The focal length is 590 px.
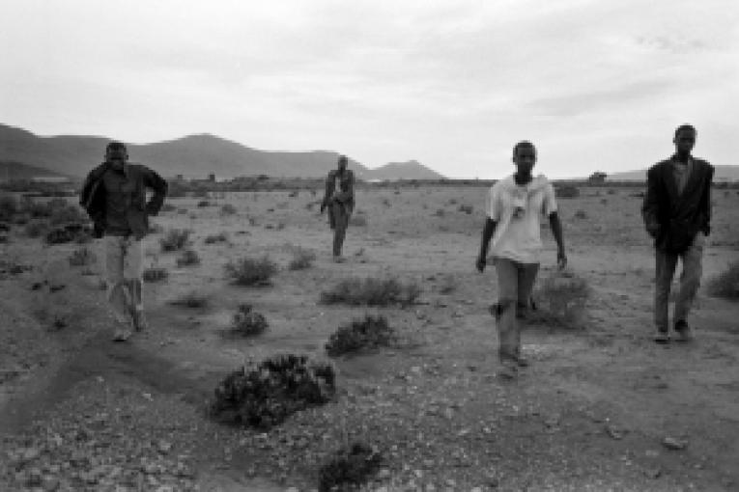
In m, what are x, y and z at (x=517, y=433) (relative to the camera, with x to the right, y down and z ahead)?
(1.10, 1.40, 4.36)

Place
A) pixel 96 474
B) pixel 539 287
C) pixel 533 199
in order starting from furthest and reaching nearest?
pixel 539 287 > pixel 533 199 > pixel 96 474

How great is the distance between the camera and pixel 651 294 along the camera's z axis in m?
8.67

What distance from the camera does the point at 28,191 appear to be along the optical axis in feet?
120

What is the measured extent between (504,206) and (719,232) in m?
14.3

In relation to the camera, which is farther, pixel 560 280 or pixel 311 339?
pixel 560 280

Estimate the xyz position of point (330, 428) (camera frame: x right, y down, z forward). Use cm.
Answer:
(-30, 141, 452)

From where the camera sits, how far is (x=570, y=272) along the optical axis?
33.9ft

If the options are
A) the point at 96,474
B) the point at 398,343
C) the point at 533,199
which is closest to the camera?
the point at 96,474

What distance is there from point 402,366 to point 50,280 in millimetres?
6554

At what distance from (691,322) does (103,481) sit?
21.0 ft

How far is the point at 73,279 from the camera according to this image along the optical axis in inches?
368

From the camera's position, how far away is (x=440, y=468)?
4.09 meters

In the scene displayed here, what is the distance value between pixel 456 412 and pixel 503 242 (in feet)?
4.84

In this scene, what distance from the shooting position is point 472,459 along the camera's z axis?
4.15 meters

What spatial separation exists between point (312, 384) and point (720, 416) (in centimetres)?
317

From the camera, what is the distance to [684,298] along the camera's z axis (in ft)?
19.4

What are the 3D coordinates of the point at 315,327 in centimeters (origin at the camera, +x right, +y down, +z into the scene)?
(-66, 99, 712)

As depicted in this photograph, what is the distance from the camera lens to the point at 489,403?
4.74 m

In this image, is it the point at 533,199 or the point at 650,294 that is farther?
the point at 650,294

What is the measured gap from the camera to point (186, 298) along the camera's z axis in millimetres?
7945

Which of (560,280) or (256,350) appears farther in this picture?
(560,280)

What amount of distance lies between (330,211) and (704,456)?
850cm
